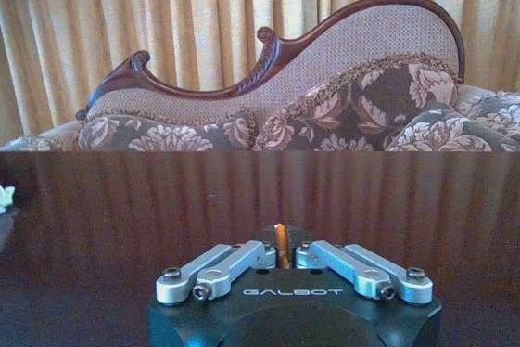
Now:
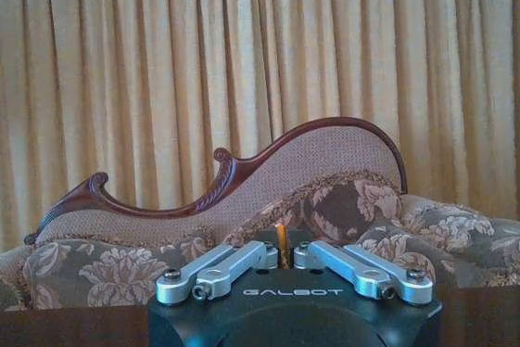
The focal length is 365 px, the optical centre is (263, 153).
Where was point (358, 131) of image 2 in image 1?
[417, 10]
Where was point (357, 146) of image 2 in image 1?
[415, 27]
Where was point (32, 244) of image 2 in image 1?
[84, 119]
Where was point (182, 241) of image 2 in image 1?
[225, 121]
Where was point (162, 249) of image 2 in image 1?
[206, 127]
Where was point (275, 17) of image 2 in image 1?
out of view
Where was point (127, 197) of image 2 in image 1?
[169, 77]
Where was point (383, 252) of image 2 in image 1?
[436, 135]
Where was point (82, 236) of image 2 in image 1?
[129, 112]
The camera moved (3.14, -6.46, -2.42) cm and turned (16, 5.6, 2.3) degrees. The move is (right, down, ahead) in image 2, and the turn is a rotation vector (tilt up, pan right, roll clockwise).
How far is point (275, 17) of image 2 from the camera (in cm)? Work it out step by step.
Match in image 1: out of view, so can't triangulate
Estimated depth ≈ 211.5 cm
